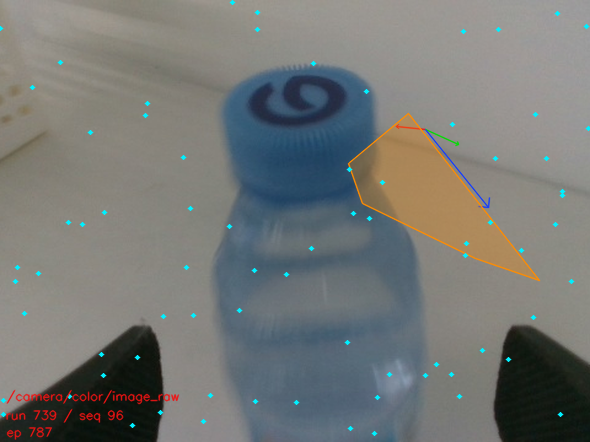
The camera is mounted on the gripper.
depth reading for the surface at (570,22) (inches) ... 11.2
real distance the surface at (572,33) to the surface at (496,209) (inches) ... 4.1
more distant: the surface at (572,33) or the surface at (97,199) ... surface at (97,199)
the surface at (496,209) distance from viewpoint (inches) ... 13.3
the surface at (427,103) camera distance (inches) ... 14.4
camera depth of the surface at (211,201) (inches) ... 14.1
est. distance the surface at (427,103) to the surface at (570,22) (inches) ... 3.9
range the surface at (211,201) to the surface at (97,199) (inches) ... 3.0
